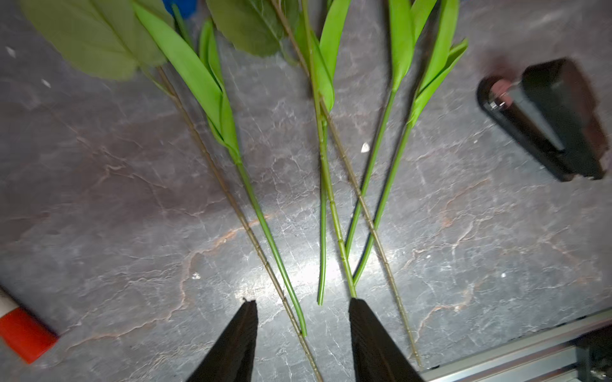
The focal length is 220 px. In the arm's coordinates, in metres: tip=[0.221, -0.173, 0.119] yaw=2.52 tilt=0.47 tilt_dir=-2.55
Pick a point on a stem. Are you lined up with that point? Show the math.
Stem: pixel (175, 98)
Where the gripper would land: (283, 242)
Error right in the picture ≈ -0.089 m
Error up in the picture ≈ 0.119 m
Picture right, in the arm's axes = (cos(yaw), sin(yaw)) = (cos(2.52), sin(2.52)) = (-0.813, 0.582)
Picture up, in the arm's axes = (-sin(yaw), cos(yaw)) = (-0.582, -0.813)
Move = error right × picture right + error up × picture up = -0.089 × (-0.813, 0.582) + 0.119 × (-0.582, -0.813) = (0.003, -0.149) m
Target = tip + move = (0.221, -0.173) + (0.003, -0.149) = (0.224, -0.322) m
Length of the move = √(0.003² + (-0.149)²) = 0.149 m
Lined up (within 0.02 m)? 0.149 ≥ 0.02, so no
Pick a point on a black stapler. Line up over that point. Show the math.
Black stapler: pixel (542, 109)
Where the gripper would land: (283, 242)
Error right in the picture ≈ 0.234 m
Error up in the picture ≈ 0.115 m
Picture right, in the arm's axes = (cos(yaw), sin(yaw)) = (cos(2.52), sin(2.52)) = (-0.813, 0.582)
Picture up, in the arm's axes = (-sin(yaw), cos(yaw)) = (-0.582, -0.813)
Move = error right × picture right + error up × picture up = 0.234 × (-0.813, 0.582) + 0.115 × (-0.582, -0.813) = (-0.257, 0.043) m
Target = tip + move = (0.221, -0.173) + (-0.257, 0.043) = (-0.036, -0.130) m
Length of the move = √((-0.257)² + 0.043²) = 0.261 m
Already lined up (within 0.02 m)? 0.261 ≥ 0.02, so no
